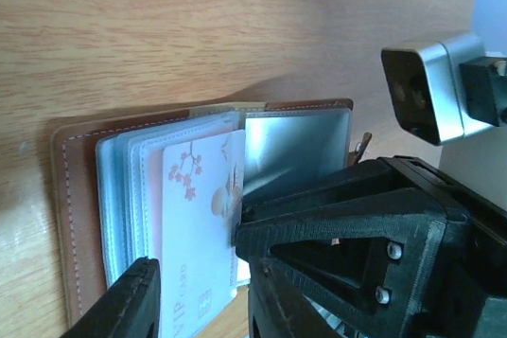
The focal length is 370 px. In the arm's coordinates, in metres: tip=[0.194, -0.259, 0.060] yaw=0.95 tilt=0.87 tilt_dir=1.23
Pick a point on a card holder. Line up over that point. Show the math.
Card holder: pixel (74, 140)
Going straight down, the gripper lands at: (108, 227)
Error right in the picture ≈ -0.005 m
Error up in the picture ≈ 0.028 m
Picture right, in the arm's axes = (cos(yaw), sin(yaw)) = (cos(0.95), sin(0.95)) = (0.582, 0.813)
Picture up, in the arm's axes = (-sin(yaw), cos(yaw)) = (-0.813, 0.582)
Move = error right · picture right + error up · picture up = -0.005 · (0.582, 0.813) + 0.028 · (-0.813, 0.582) = (-0.026, 0.012) m
New position = tip + move = (0.194, -0.259) + (-0.026, 0.012) = (0.168, -0.247) m
Length of the move = √((-0.026)² + 0.012²) = 0.029 m
Already lined up (within 0.02 m)? 0.029 ≥ 0.02, so no
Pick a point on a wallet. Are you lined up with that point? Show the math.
Wallet: pixel (296, 140)
Going straight down, the gripper lands at: (108, 227)
Error right in the picture ≈ 0.103 m
Error up in the picture ≈ 0.014 m
Picture right, in the arm's axes = (cos(yaw), sin(yaw)) = (cos(0.95), sin(0.95)) = (0.582, 0.813)
Picture up, in the arm's axes = (-sin(yaw), cos(yaw)) = (-0.813, 0.582)
Move = error right · picture right + error up · picture up = 0.103 · (0.582, 0.813) + 0.014 · (-0.813, 0.582) = (0.049, 0.092) m
New position = tip + move = (0.194, -0.259) + (0.049, 0.092) = (0.243, -0.167) m
Length of the move = √(0.049² + 0.092²) = 0.104 m
Lined up (within 0.02 m)? 0.104 ≥ 0.02, so no
